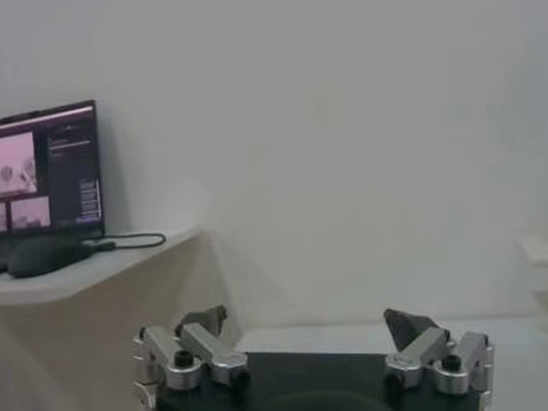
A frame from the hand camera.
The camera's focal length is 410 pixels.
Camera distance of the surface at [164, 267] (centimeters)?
Its depth is about 80.4 cm.

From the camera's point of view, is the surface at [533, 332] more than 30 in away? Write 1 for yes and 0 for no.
0

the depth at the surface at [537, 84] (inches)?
It's about 23.2 in away.

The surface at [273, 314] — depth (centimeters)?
Looks like 74.9 cm.

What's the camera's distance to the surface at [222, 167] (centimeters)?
75.0 cm from the camera.

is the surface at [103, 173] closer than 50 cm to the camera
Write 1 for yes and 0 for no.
0

